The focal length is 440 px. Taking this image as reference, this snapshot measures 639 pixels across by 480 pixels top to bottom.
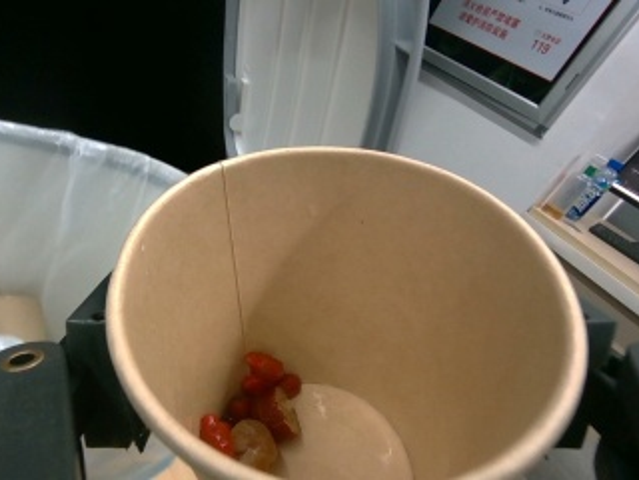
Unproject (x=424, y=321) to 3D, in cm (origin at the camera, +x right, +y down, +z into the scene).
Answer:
(2.6, 2.1, 11.3)

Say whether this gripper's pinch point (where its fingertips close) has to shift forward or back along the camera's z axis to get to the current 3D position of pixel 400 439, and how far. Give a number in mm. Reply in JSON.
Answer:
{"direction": "forward", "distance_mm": 21}

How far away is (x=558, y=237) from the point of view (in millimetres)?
1314

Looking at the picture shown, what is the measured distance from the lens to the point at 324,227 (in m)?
0.12

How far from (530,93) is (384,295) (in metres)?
1.46

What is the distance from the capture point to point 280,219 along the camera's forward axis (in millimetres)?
112

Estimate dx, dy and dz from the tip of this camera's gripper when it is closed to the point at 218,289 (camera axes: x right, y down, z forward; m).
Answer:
(-0.024, 0.006, -0.004)

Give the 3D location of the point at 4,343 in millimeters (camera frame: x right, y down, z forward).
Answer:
(-118, 39, 152)

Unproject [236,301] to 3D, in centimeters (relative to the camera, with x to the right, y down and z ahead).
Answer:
(-2.4, 1.7, 12.1)

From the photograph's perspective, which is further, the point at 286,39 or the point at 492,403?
the point at 286,39

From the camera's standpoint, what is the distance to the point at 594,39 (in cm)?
124.0

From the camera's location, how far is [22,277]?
0.988 ft

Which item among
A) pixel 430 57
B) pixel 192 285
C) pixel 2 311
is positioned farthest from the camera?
pixel 430 57

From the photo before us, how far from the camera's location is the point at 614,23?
1.21 meters

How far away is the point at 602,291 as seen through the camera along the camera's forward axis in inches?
49.13

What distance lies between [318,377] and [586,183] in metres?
1.48

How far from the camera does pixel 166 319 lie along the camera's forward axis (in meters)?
0.08

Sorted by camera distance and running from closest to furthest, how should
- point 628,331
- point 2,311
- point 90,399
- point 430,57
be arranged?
point 90,399, point 2,311, point 628,331, point 430,57

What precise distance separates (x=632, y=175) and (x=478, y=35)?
0.72m

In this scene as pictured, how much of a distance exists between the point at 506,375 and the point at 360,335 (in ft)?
0.19

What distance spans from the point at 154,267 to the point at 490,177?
1.51m

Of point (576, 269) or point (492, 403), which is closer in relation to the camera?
point (492, 403)

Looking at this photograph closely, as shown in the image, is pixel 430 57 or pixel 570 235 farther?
pixel 430 57

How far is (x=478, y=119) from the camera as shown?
57.96 inches

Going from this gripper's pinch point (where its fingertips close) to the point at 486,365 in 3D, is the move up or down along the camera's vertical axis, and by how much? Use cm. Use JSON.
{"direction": "down", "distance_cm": 1.9}

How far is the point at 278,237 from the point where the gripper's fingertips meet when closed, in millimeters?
13

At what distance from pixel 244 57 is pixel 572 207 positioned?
4.666 feet
